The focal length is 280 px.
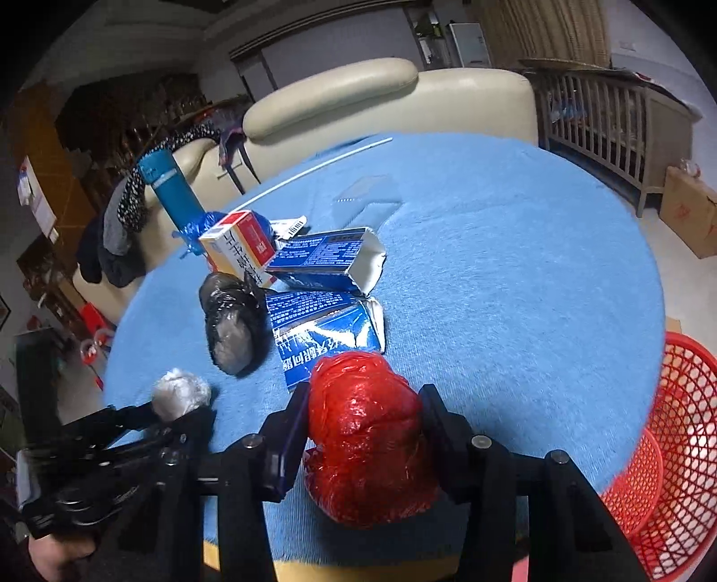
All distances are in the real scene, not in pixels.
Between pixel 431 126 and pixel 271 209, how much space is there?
50.9 centimetres

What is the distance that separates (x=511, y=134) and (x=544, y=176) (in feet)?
1.621

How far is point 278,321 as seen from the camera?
0.615 ft

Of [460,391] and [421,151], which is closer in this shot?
[460,391]

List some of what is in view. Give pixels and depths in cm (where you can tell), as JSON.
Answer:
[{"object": "red plastic bag", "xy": [363, 425], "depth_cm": 9.3}, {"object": "red mesh basket", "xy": [672, 425]}, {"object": "wad", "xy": [182, 394], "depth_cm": 16.5}]

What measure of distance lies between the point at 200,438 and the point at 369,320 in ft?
0.495

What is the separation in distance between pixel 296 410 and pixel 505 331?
137 mm

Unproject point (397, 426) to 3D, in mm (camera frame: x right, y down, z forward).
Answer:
(13, 41, 95)

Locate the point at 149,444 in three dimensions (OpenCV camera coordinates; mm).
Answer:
(-128, 78, 114)

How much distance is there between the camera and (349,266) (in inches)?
7.52

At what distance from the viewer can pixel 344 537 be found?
4.20 inches

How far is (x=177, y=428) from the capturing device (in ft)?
0.471

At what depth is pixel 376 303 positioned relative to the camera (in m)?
0.184

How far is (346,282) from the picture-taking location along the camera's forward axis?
0.197m

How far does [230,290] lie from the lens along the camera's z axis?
0.692 ft

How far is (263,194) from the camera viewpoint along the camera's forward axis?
575mm

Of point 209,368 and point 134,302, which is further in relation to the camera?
point 134,302

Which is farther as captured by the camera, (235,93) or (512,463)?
(235,93)
